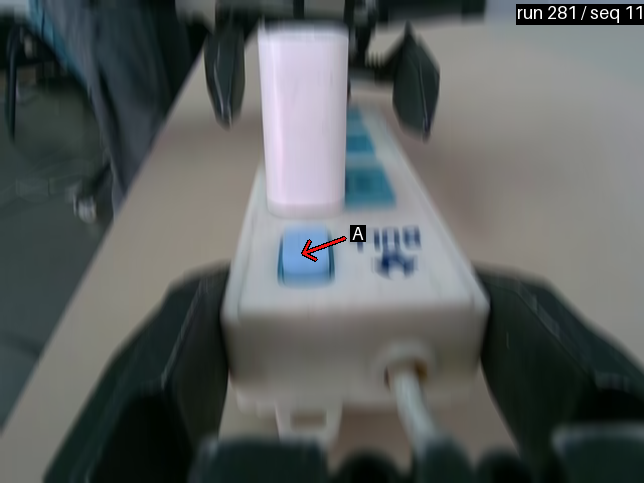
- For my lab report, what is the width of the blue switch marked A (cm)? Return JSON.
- {"answer_cm": 1.2}
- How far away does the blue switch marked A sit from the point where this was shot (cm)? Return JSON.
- {"answer_cm": 8.9}
